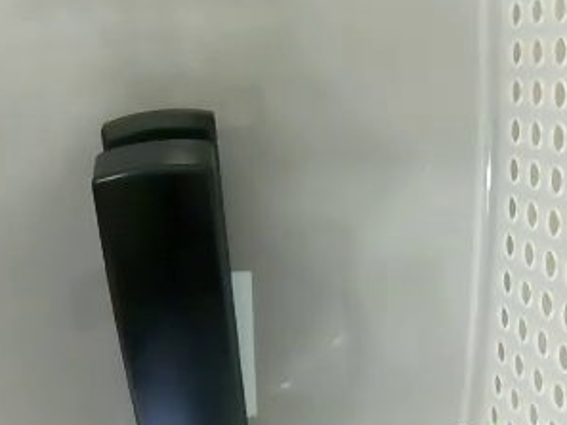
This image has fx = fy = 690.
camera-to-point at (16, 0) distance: 7.4 in
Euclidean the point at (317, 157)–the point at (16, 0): 4.0 in
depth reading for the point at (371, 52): 8.1 in
